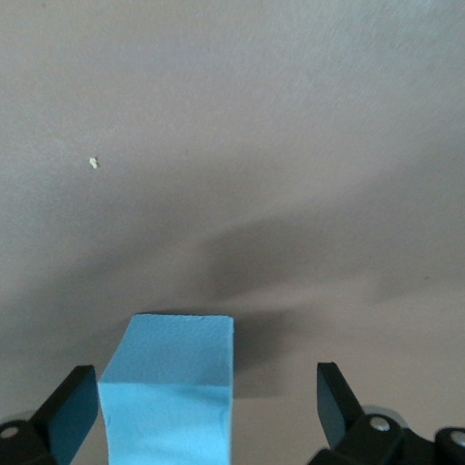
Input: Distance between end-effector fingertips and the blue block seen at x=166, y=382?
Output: The fingertips are 0.7 in from the blue block seen at x=166, y=382.
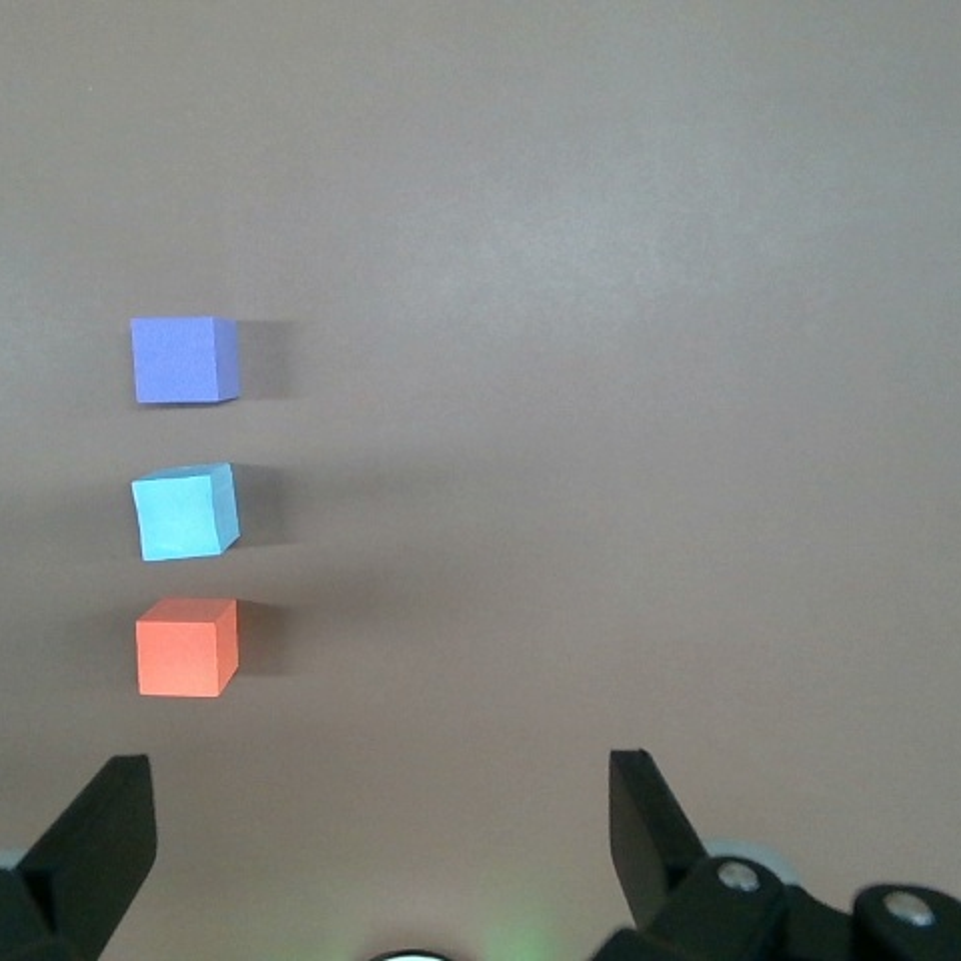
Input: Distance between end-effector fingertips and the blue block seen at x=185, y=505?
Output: The fingertips are 16.9 in from the blue block seen at x=185, y=505.
